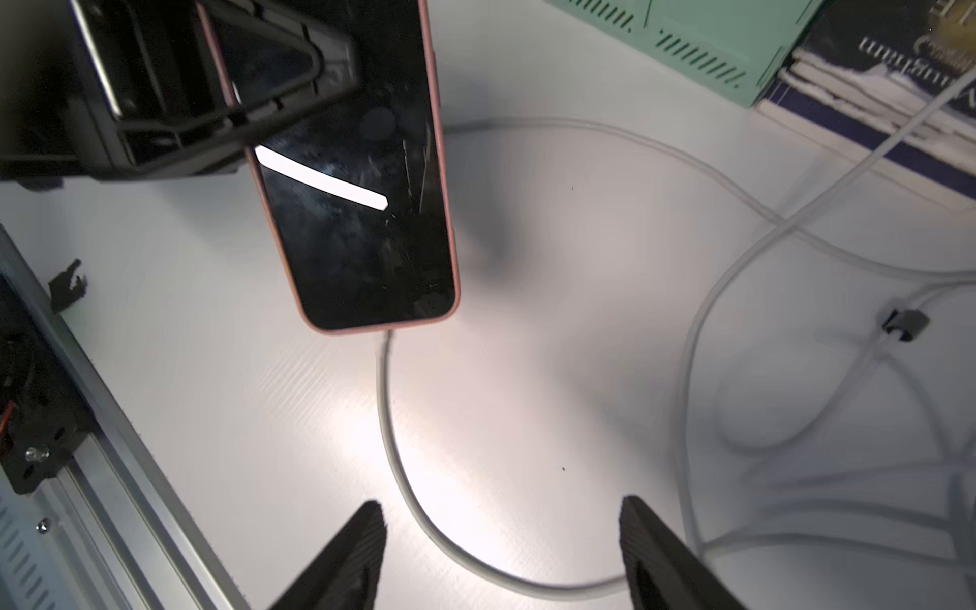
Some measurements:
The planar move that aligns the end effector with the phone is 5.1 centimetres left and 7.5 centimetres up.
